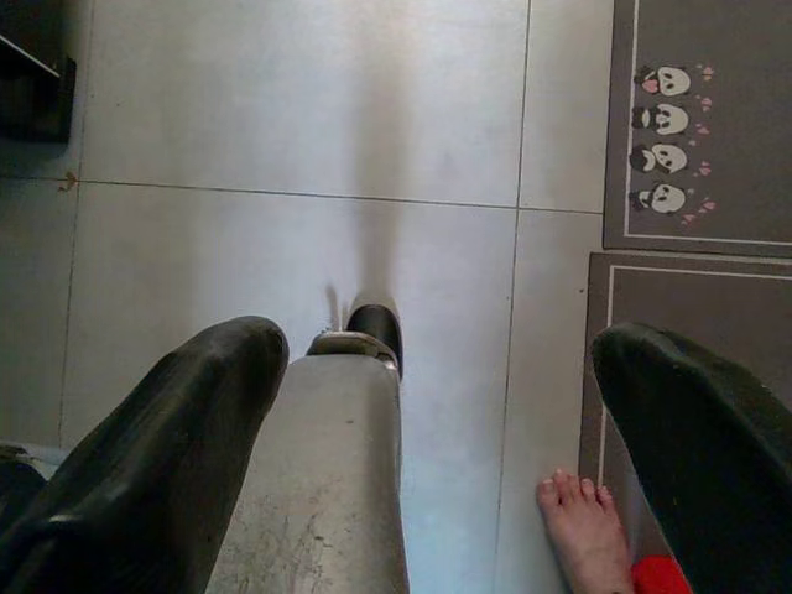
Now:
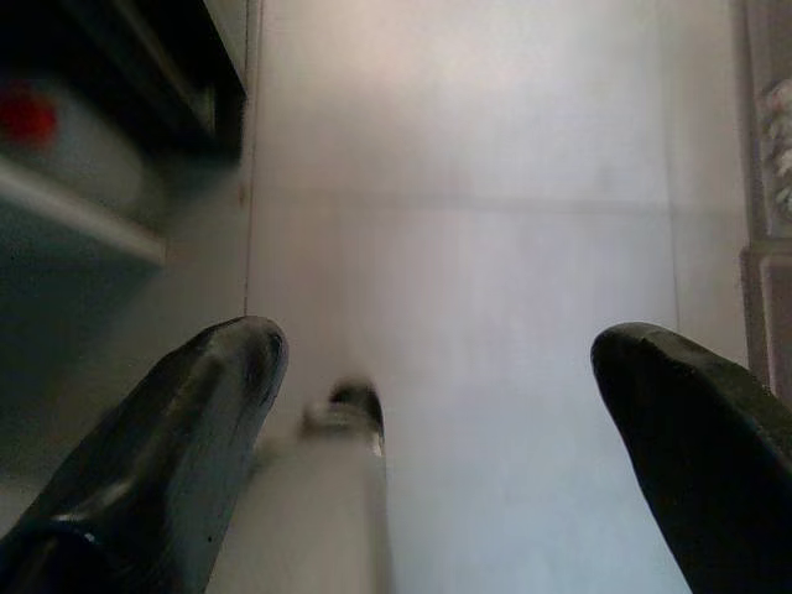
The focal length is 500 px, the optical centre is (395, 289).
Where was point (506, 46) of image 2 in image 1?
[349, 22]
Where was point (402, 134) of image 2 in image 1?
[234, 117]
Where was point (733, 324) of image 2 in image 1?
[576, 330]
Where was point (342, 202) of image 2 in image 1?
[169, 187]
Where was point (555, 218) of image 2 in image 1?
[388, 210]
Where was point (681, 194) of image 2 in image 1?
[530, 188]
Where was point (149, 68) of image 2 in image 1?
out of view
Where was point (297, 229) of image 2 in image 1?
[124, 214]
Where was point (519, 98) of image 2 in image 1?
[359, 79]
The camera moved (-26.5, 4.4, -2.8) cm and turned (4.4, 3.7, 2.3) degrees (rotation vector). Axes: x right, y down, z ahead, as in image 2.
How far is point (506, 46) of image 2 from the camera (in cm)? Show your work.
In image 1: (349, 22)
Lens distortion: small
Corrected for the turn = (349, 22) rotated by (-4.4, -3.7, -2.3) degrees = (309, 70)
Disparity in x = 309 - 506 = -197 px
Pixels from centre = 309 - 395 = -86 px
Depth = (focal length * move right - pixels from centre * move ahead) / disparity = (500 * (-26.5) - (-86) * (-2.8)) / (-197) = (-13250 - 240.8) / (-197) = -13490.8 / (-197) = 68.5 cm
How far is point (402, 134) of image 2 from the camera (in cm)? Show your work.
In image 1: (234, 117)
Lens distortion: small
Corrected for the turn = (234, 117) rotated by (-4.4, -3.7, -2.3) degrees = (196, 163)
Disparity in x = 196 - 402 = -206 px
Pixels from centre = 196 - 395 = -199 px
Depth = (focal length * move right - pixels from centre * move ahead) / disparity = (500 * (-26.5) - (-199) * (-2.8)) / (-206) = (-13250 - 557.2) / (-206) = -13807.2 / (-206) = 67.0 cm
